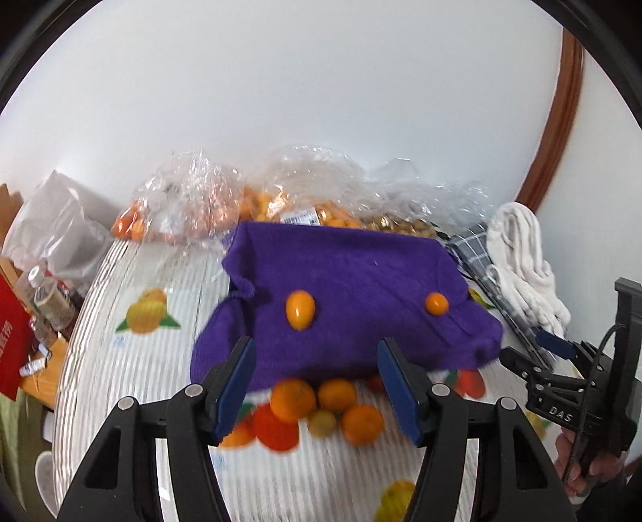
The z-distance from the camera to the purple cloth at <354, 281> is 13.1 inches.
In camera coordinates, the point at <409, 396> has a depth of 2.9 inches.
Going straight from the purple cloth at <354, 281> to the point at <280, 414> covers 7.9 inches.
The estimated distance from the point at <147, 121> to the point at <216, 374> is 17.9 inches.
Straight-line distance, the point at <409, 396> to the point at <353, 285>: 10.1 inches.
